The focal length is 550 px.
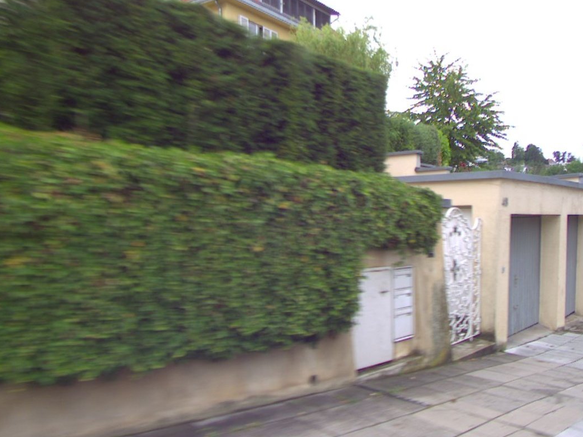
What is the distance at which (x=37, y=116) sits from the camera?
4.08 meters

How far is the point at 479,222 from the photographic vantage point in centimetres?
823

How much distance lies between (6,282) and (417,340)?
4.77 metres

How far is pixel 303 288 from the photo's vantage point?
190 inches

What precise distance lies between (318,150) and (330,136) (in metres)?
0.24

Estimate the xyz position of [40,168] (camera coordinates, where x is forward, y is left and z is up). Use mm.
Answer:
(3398, 1551, 293)

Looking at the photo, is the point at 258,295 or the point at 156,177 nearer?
the point at 156,177

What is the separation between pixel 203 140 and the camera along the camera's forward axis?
17.2ft

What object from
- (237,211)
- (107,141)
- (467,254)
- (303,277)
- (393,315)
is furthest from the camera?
(467,254)

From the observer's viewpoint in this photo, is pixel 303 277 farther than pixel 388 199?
No

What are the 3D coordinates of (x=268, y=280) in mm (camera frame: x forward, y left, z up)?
(4635, 194, -507)

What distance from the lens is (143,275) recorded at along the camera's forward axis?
3.81 metres

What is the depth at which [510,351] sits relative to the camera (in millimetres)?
7955

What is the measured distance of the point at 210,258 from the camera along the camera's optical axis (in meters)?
4.25

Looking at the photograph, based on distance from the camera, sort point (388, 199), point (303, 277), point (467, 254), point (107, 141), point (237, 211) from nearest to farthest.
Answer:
point (107, 141), point (237, 211), point (303, 277), point (388, 199), point (467, 254)

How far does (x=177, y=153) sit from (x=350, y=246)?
1.97 meters

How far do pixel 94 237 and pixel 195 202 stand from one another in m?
0.81

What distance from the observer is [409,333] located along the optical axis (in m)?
6.45

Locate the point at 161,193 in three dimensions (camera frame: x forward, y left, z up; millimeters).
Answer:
(3927, 923, 171)

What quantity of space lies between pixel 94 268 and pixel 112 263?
139 mm

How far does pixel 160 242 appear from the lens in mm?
3924

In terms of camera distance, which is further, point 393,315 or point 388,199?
point 393,315

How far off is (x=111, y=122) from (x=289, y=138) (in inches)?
79.5
